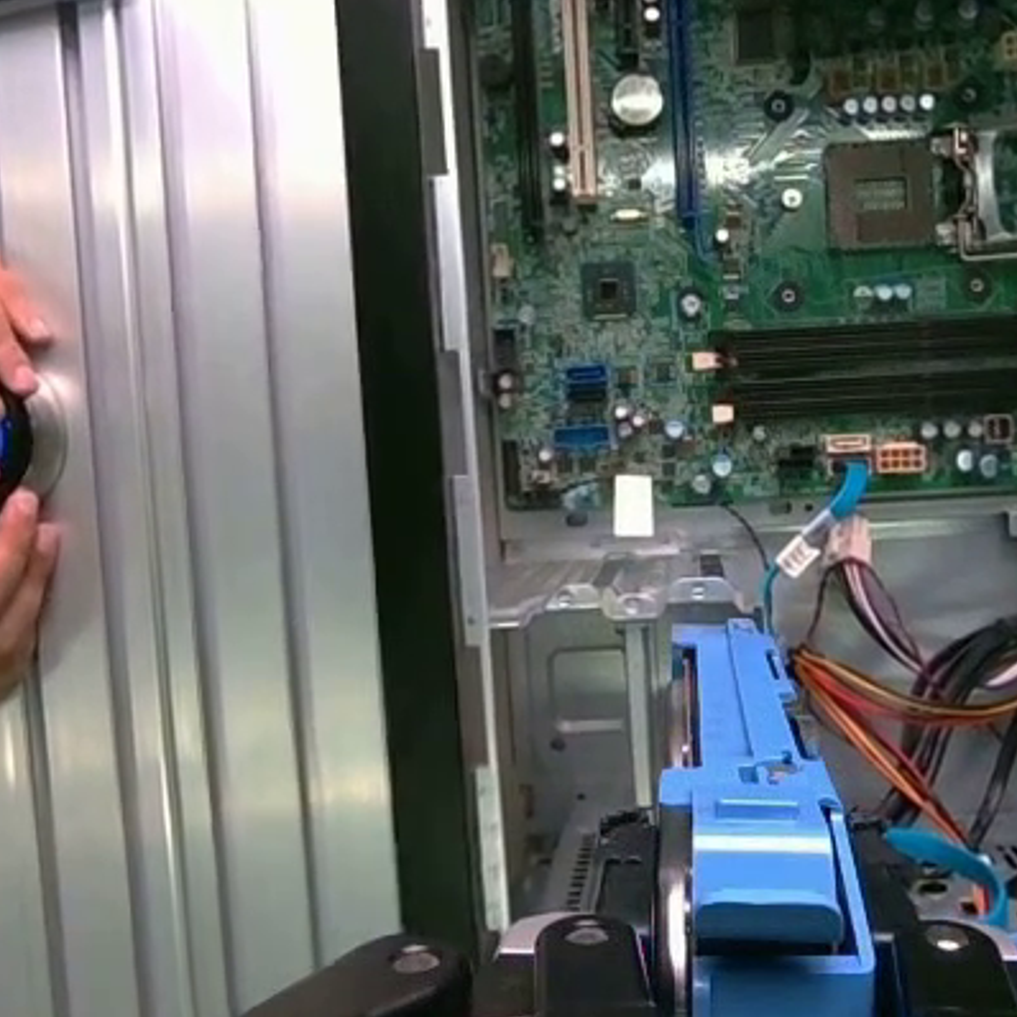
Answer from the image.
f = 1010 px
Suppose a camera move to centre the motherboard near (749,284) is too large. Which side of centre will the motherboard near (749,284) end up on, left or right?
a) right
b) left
b) left
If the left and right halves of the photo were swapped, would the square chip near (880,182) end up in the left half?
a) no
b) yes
b) yes
